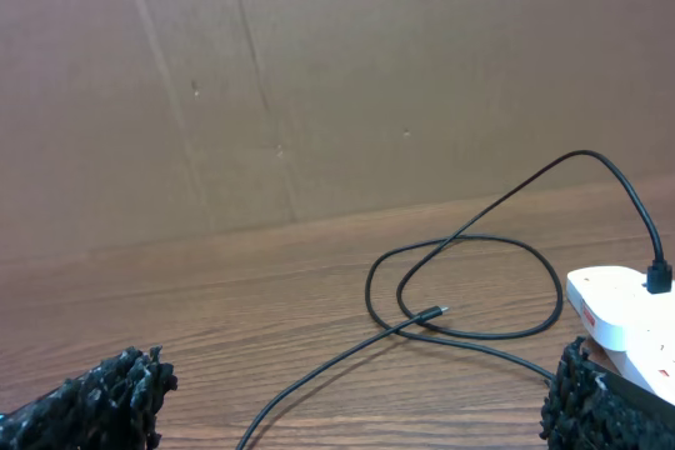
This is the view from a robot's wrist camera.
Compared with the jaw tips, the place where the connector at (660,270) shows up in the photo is higher.
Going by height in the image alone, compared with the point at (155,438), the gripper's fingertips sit higher.
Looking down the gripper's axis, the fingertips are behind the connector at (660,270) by 16.1 centimetres.
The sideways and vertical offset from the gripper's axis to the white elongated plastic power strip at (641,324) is 18.4 centimetres to the right and 9.8 centimetres down.
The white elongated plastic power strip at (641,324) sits 25.2 centimetres from the gripper's fingertips.
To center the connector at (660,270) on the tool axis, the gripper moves 20.0 centimetres to the right and 6.9 centimetres down.
